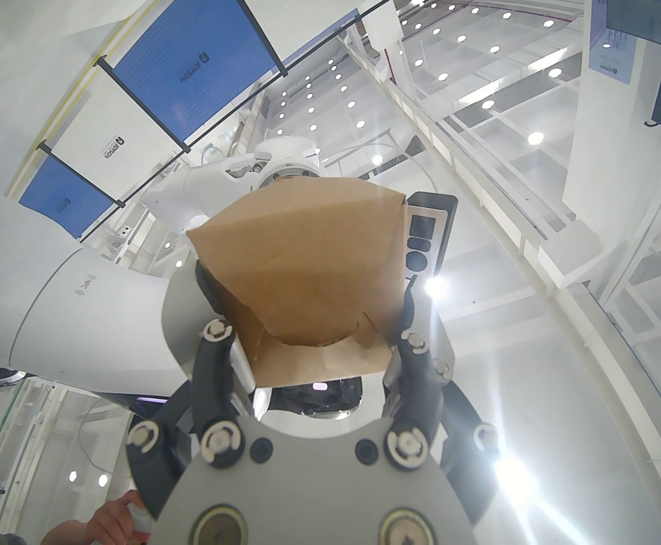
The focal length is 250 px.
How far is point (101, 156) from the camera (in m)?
2.90
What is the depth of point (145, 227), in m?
5.91
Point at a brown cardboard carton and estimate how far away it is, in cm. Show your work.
Position in the image: (303, 260)
Edge pixels: (216, 290), (403, 267)
Size in pixels = √((403 - 216)² + (290 - 267)²) = 188 px
True size ≈ 7.6 cm
Distance = focal length · true size / size in pixels = 250 · 7.6 / 188 = 10.1 cm
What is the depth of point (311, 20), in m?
2.10
